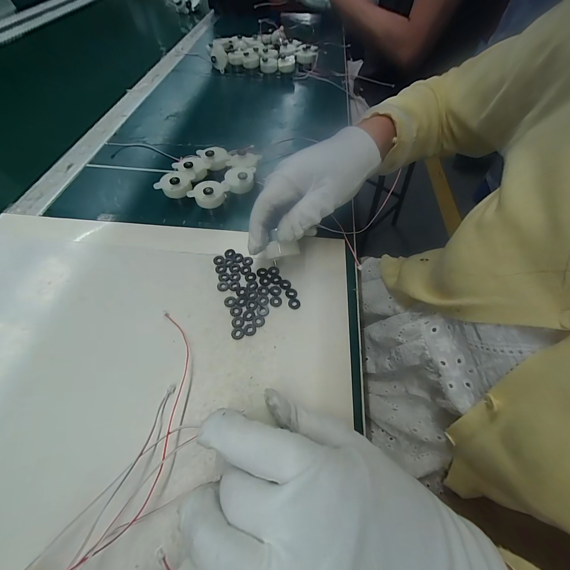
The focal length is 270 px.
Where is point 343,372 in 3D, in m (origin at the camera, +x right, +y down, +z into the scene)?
(0.045, 0.067, 0.204)

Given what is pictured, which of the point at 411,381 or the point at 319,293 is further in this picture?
the point at 411,381

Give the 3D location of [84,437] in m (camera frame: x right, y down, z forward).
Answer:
(-0.137, 0.104, 0.182)

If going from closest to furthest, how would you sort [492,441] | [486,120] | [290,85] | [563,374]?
[563,374] < [492,441] < [486,120] < [290,85]

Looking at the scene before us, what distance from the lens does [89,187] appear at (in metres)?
0.326

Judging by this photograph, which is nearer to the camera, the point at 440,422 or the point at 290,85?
the point at 440,422

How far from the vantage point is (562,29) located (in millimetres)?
193

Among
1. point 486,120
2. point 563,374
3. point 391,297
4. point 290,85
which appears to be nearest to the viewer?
point 563,374

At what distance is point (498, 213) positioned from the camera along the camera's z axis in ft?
0.679

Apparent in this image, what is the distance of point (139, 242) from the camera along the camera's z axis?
0.279m

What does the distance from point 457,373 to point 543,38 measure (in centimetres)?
27.4

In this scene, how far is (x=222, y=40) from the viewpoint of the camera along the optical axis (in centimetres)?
54.2

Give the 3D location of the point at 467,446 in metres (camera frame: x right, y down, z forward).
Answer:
(0.155, 0.137, 0.225)

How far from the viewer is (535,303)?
6.99 inches

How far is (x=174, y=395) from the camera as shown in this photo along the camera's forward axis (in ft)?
0.643

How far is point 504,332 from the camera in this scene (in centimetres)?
19.5

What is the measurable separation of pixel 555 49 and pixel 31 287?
473 millimetres

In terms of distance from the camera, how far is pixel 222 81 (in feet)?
1.652

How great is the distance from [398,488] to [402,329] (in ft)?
0.610

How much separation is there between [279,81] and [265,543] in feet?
2.048

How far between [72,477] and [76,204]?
28.1cm

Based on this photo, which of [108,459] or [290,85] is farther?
[290,85]

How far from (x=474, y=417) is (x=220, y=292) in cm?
23.6
